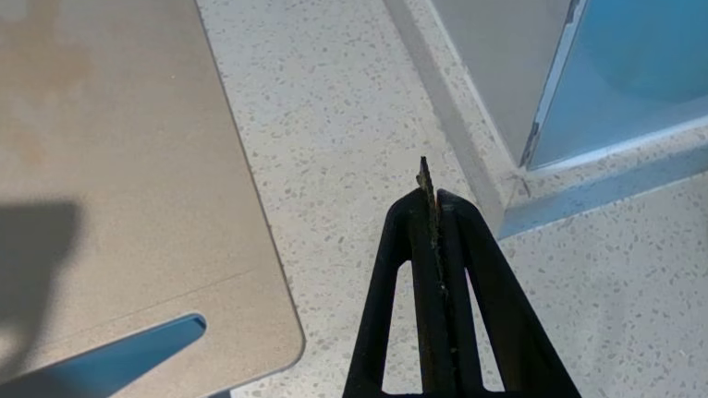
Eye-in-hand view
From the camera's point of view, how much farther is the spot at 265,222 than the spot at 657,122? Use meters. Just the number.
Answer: 0.051
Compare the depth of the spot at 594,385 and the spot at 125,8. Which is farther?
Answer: spot at 125,8
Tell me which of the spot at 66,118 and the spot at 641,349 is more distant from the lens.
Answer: spot at 66,118
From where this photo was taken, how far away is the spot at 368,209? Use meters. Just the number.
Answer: 0.371
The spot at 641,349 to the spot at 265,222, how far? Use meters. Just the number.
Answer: 0.230
